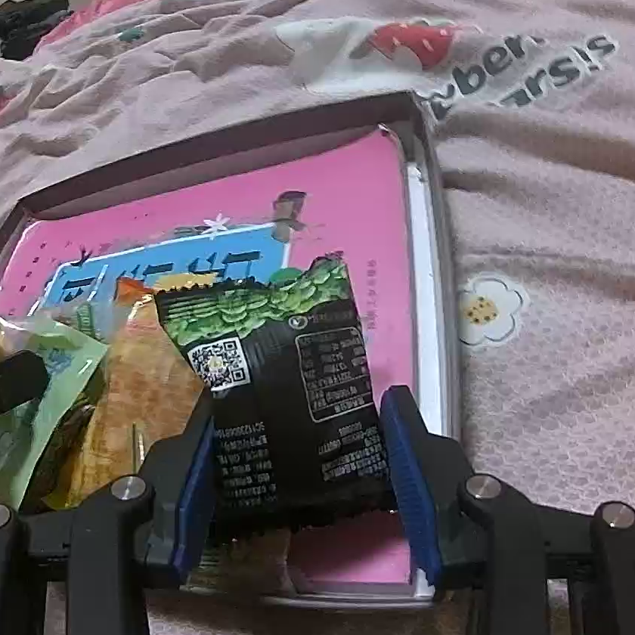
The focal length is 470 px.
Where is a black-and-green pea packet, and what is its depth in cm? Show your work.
Location: (281, 359)
Endpoints: (214, 414), (370, 380)
Size in the image = sqrt((370 - 214)**2 + (414 - 380)**2) = 160 px
Actual size ~ 3.9 cm
Depth = focal length * actual size / size in the image = 470 * 3.9 / 160 = 11.5 cm
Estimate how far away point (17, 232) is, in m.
0.308
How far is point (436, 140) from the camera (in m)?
0.232
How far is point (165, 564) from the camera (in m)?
0.062
